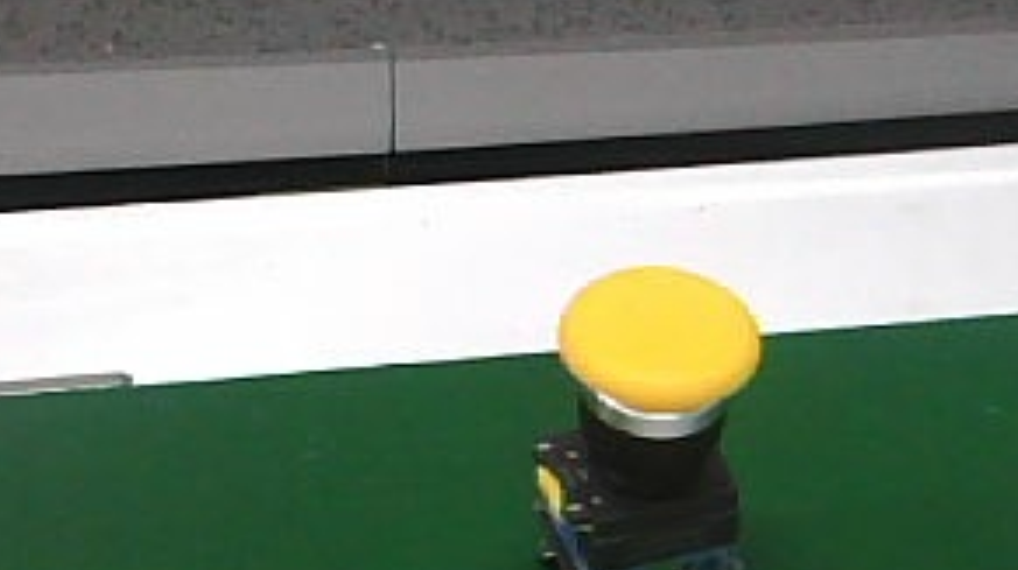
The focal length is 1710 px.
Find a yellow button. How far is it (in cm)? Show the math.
Location: (659, 340)
Edge pixels: (561, 340), (760, 340)
Size in pixels = 760 - 561 = 199 px
True size ~ 3.7 cm
Distance = focal length * true size / size in pixels = 1710 * 3.7 / 199 = 31.8 cm
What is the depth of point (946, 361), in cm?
42.9
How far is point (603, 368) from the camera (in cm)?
31.6
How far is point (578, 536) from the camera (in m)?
0.341
